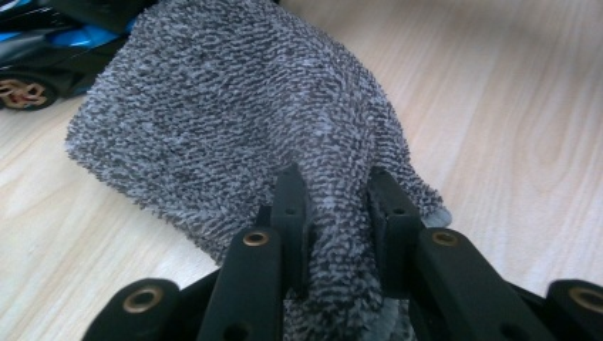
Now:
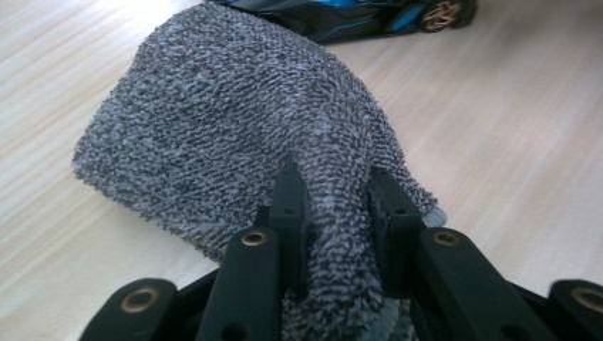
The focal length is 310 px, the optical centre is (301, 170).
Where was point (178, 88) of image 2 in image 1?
moved
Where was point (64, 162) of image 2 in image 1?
out of view
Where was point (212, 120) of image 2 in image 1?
moved
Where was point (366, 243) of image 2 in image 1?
on the gripper
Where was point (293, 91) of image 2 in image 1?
moved
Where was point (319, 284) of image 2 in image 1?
moved
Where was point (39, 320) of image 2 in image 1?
out of view
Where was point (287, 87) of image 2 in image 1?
moved
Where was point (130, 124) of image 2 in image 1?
moved
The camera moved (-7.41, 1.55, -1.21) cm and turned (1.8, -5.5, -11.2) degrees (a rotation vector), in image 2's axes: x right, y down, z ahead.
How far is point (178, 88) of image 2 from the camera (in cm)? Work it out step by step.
Same point in image 1: it moved, so can't triangulate
Depth by eye ≈ 9.2 cm
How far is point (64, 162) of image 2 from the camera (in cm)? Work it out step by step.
Same point in image 1: out of view, so can't triangulate
Depth by eye ≈ 13.7 cm
